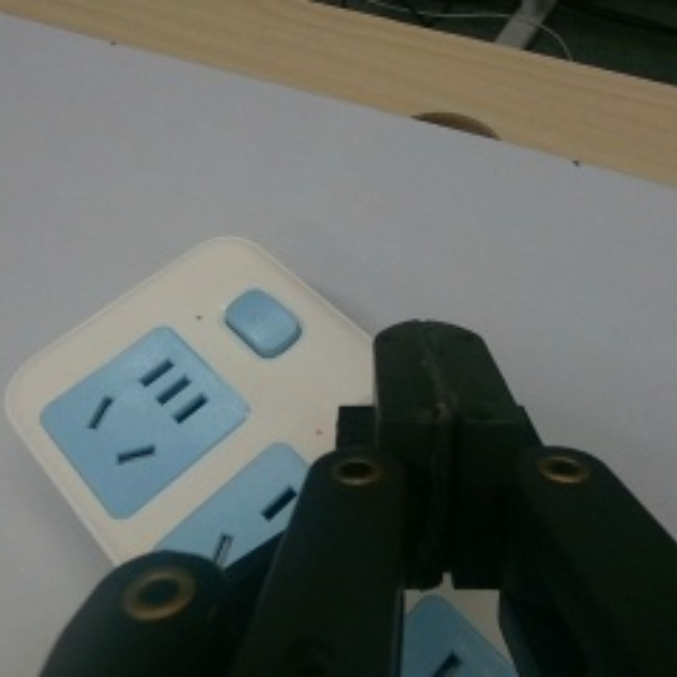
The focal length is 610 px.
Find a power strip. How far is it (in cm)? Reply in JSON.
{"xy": [173, 404], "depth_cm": 13.2}
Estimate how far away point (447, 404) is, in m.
0.081
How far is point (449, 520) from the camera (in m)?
0.080
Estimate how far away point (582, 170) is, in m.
0.214
